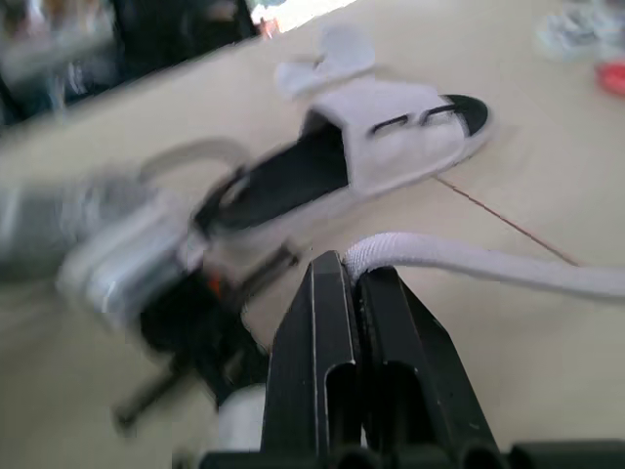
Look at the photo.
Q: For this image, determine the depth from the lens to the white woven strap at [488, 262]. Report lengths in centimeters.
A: 8.1 centimeters
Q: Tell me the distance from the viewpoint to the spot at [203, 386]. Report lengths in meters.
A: 0.215 meters
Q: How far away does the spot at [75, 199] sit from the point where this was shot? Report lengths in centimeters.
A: 20.8 centimeters
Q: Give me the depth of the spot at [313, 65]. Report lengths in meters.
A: 0.357 meters
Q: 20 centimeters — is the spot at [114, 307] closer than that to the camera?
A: yes
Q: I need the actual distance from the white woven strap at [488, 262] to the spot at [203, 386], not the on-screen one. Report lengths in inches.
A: 7.3 inches
